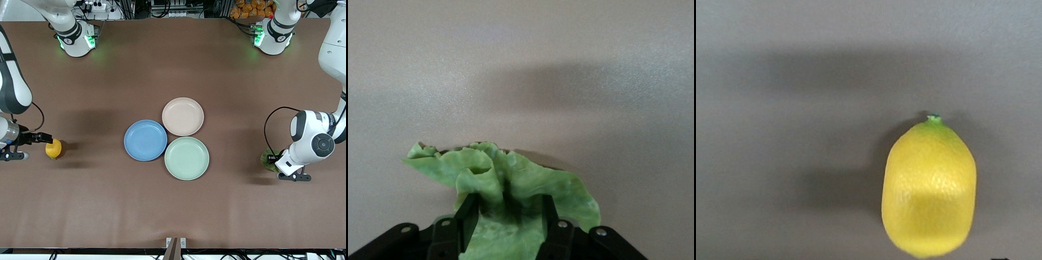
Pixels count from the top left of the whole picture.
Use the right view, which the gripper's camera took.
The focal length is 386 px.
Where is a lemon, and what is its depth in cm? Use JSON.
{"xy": [930, 187], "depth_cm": 23.3}
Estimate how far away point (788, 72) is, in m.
0.282
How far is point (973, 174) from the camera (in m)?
0.250
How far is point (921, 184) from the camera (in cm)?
23.3
